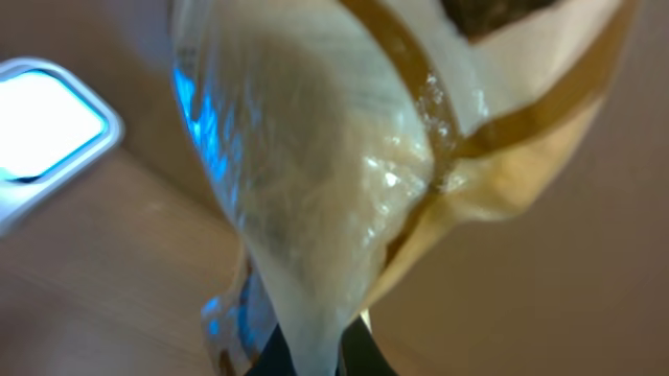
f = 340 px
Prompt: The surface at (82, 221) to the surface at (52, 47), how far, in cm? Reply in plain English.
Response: A string stretched from the surface at (82, 221) to the surface at (52, 47) would measure 18.0 centimetres.

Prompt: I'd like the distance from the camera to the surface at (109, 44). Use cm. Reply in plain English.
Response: From the lens, the surface at (109, 44) is about 33.0 centimetres away.

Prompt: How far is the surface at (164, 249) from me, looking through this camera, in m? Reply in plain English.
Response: In this image, the depth of the surface at (164, 249) is roughly 0.376 metres.

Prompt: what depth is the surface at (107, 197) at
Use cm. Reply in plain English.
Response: The surface at (107, 197) has a depth from the camera of 35.6 centimetres.

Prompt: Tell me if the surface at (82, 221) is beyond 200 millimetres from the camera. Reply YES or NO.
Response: YES

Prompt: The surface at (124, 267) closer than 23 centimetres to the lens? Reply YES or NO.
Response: NO

